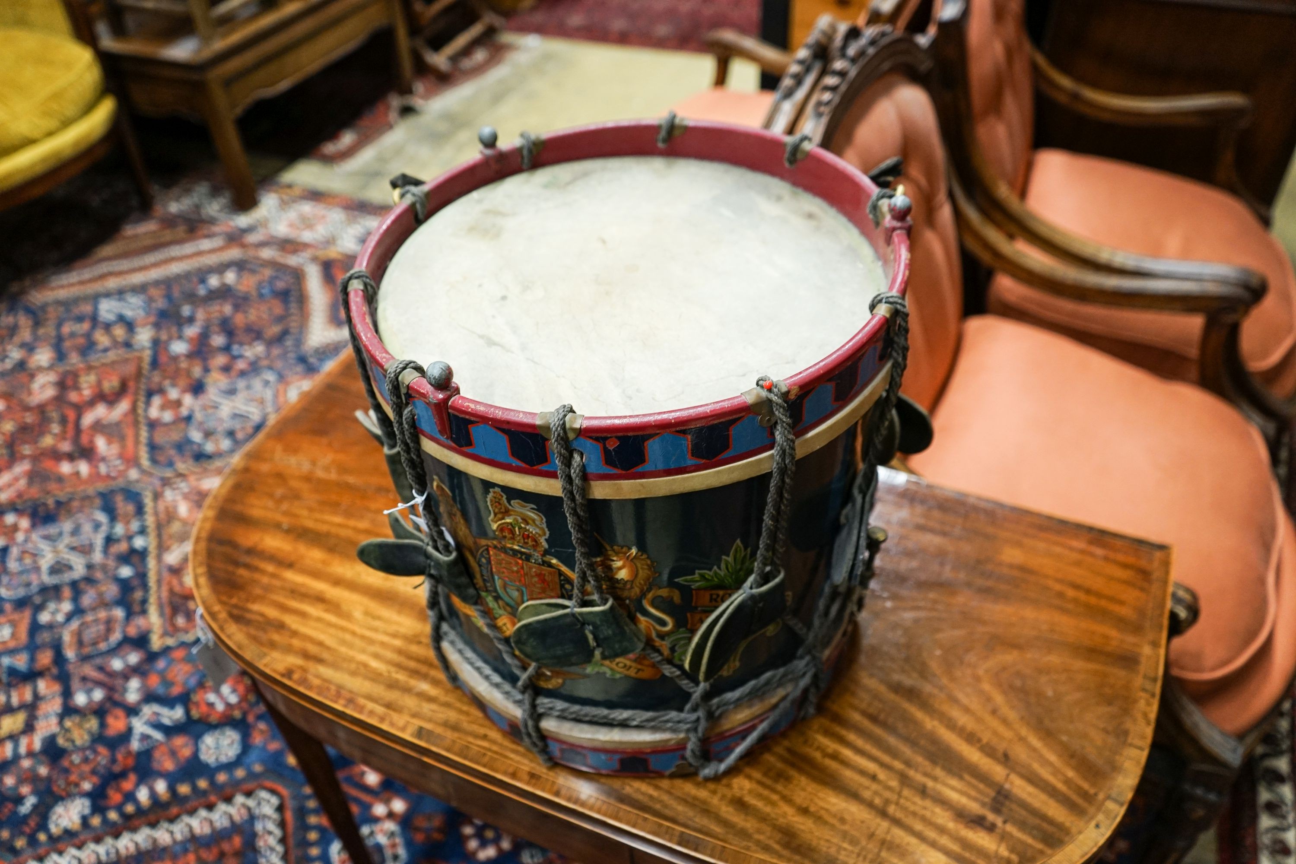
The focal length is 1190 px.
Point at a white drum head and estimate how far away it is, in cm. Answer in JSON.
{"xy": [626, 285], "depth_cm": 89.0}
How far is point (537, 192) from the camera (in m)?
0.99
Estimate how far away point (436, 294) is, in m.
0.89
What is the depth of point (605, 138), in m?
1.02
